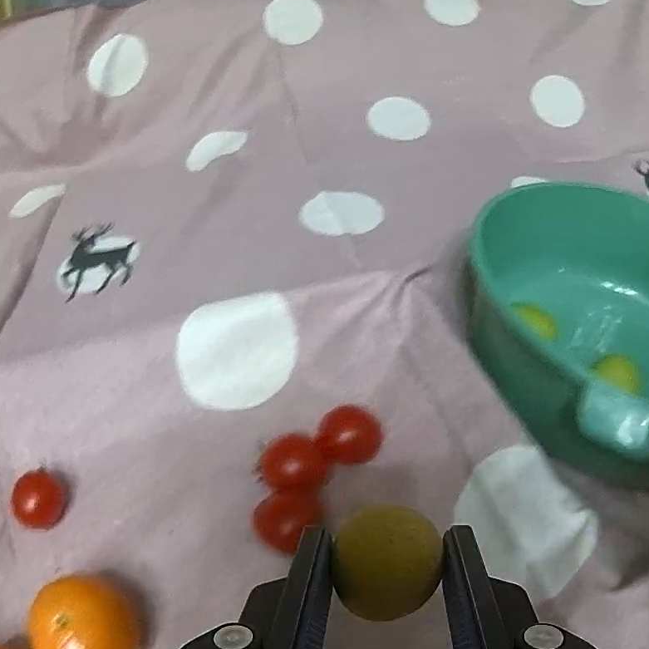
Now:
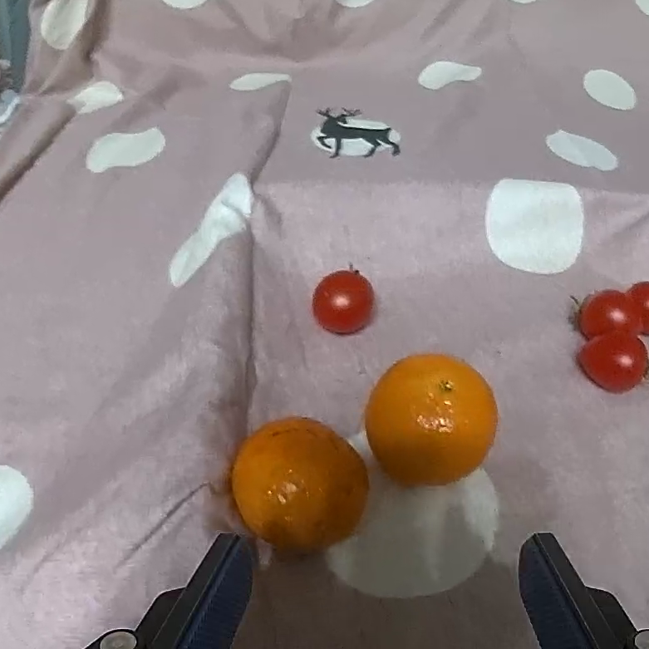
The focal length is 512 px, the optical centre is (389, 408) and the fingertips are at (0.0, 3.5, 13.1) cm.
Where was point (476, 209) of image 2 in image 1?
[165, 354]
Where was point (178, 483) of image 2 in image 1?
out of view
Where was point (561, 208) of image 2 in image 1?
[264, 323]
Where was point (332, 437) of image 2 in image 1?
out of view
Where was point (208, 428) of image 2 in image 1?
out of view
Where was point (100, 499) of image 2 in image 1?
out of view
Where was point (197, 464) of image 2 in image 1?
out of view
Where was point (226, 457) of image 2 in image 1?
out of view
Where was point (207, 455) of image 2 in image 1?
out of view
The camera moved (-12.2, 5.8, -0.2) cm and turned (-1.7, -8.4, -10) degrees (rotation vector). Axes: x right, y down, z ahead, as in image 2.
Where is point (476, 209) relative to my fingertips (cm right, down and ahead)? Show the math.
Same point in image 1: (165, 354)
Lens distortion: too large to triangulate
Estimated depth ≈ 27.0 cm
Right of the camera ≈ 4.9 cm
Down from the camera ≈ -11.1 cm
Offset = (right, down, depth) − fingertips = (4.9, -11.1, 27.0) − (0.0, 3.5, 13.1) = (4.9, -14.6, 13.9) cm
If I closed now, would that point be between the fingertips? no
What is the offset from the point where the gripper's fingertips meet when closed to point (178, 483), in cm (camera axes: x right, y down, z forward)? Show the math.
Same point in image 1: out of view, so can't triangulate
Estimated depth ≈ 14.4 cm
Right of the camera ≈ -6.4 cm
Down from the camera ≈ 2.3 cm
Offset = (right, down, depth) − fingertips = (-6.4, 2.3, 14.4) − (0.0, 3.5, 13.1) = (-6.4, -1.2, 1.3) cm
If I closed now, would that point be between the fingertips? no
